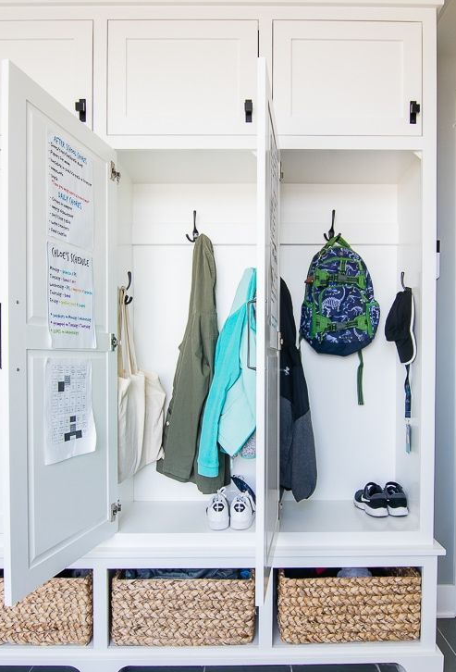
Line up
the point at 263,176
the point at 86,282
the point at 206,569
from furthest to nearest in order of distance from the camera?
the point at 206,569 → the point at 86,282 → the point at 263,176

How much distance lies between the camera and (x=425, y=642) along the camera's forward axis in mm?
1579

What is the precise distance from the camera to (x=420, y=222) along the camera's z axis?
1.67 m

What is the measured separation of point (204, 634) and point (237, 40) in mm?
2070

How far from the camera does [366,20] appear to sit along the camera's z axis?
1609mm

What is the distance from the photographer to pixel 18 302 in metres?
1.19

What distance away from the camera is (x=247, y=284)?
1.79 meters

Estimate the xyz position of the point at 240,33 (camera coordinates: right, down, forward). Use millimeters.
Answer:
(46, -1049, 1606)

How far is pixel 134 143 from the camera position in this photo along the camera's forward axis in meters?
1.61

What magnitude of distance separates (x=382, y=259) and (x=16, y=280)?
1474mm

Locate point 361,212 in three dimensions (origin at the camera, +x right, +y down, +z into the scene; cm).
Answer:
(58, -54, 199)

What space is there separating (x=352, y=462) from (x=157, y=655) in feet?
3.45

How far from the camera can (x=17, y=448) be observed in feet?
3.89

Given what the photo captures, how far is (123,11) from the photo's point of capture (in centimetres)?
161

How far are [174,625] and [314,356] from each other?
3.80ft

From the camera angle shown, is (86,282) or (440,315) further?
(440,315)

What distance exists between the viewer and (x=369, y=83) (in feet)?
5.28

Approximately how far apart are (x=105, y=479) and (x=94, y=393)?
0.32 m

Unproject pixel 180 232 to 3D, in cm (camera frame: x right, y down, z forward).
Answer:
(-20, -44, 199)

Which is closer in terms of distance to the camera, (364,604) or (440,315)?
(364,604)

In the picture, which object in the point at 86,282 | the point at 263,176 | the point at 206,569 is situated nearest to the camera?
the point at 263,176

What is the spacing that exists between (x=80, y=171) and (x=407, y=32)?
1229 millimetres

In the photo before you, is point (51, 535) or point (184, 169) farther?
point (184, 169)
